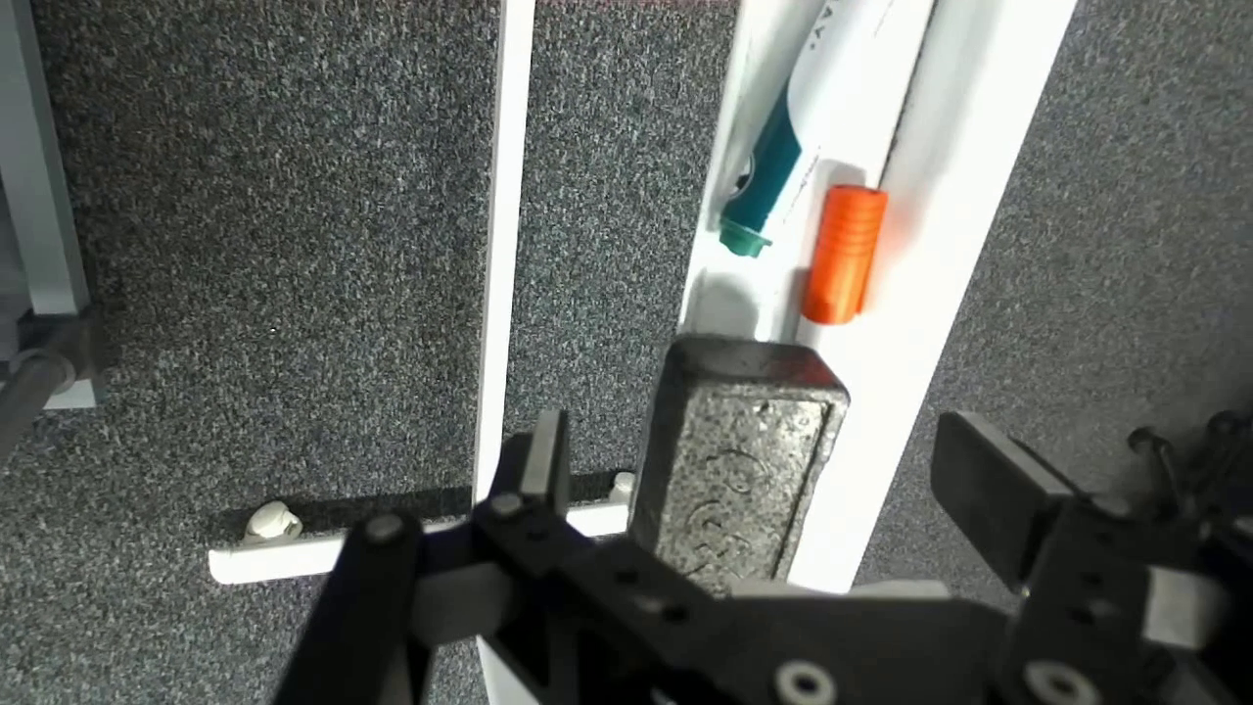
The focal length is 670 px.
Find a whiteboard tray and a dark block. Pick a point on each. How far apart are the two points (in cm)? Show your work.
Whiteboard tray: at (892, 391), depth ≈ 22.9 cm
Dark block: at (739, 475), depth ≈ 19.9 cm
Offset across the image ≈ 6.2 cm
Depth offset = 22.9 − 19.9 = 3.0 cm
Distance = √(offset across the image² + depth offset²) = √(6.2² + 3.0²) = 6.9 cm
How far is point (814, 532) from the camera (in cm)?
25.9
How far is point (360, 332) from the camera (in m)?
0.99
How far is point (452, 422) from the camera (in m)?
1.11
